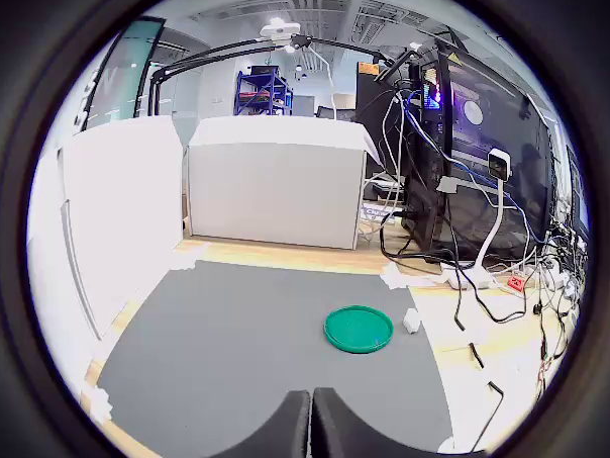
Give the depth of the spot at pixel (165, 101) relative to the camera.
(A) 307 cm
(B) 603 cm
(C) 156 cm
(A) 307 cm
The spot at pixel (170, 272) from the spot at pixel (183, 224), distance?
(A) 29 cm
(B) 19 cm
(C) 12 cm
(B) 19 cm
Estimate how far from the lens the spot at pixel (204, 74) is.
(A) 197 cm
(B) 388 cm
(B) 388 cm
